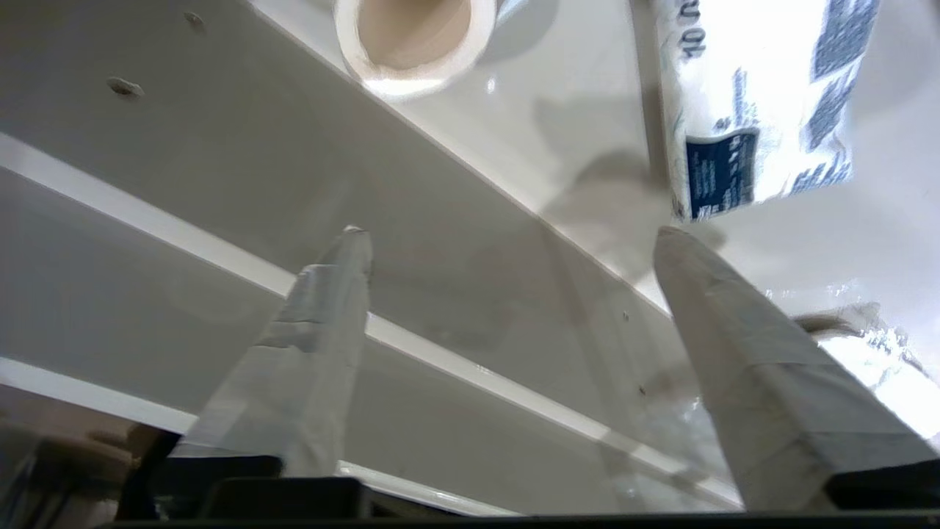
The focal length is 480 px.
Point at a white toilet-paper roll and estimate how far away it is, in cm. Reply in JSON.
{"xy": [413, 41], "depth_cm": 18.1}
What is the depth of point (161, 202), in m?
0.165
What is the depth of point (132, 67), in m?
0.185
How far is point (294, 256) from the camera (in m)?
0.191
